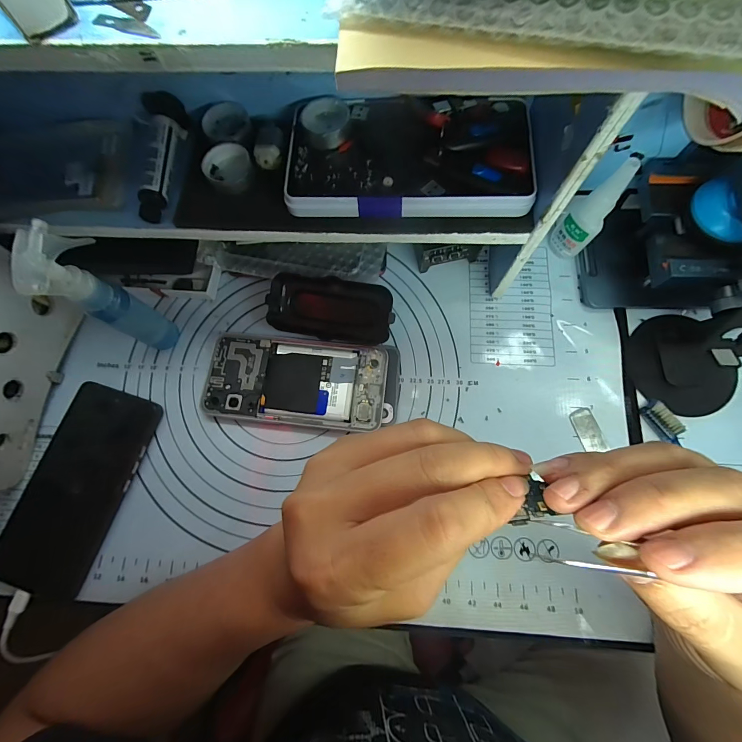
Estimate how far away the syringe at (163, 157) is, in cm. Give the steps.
Opposite edges: (163, 90), (158, 224)
True span parallel to the image plane ≈ 9.8 cm
Apparent span = √((163 − 158)² + (224 − 90)²) = 134 px
Focal length ≈ 340 px
Distance from the camera = focal length × true span / apparent span = 340 × 9.8 / 134 = 24.9 cm
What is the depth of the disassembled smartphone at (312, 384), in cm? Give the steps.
Opposite edges: (208, 375), (399, 391)
True span parallel to the image plane ≈ 17.1 cm
Apparent span = √((399 − 208)² + (391 − 375)²) = 192 px
Distance from the camera = focal length × true span / apparent span = 340 × 17.1 / 192 = 30.3 cm
